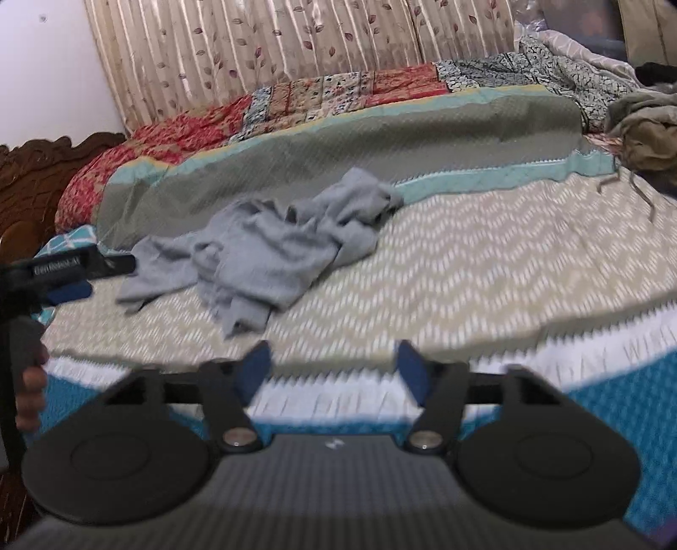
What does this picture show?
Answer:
A gripper faces a bed with a patterned cover and a grey cloth on it, with curtains behind and a hand holding a black device at the left.
quick q: the point at (429, 146) under 9.5 inches from the cam?
Answer:
no
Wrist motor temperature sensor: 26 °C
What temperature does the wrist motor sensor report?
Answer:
26 °C
Need to know how much deeper the point at (255, 100) is than the point at (191, 391).
Answer:
34.7 inches
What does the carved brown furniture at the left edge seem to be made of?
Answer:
Wood
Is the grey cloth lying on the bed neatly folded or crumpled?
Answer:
Crumpled
Checking: how far is the point at (271, 250) from my camera right now?
Answer:
14.0 inches
For this photo, is the point at (586, 285) or the point at (175, 106) closer to the camera?
Answer:
the point at (586, 285)
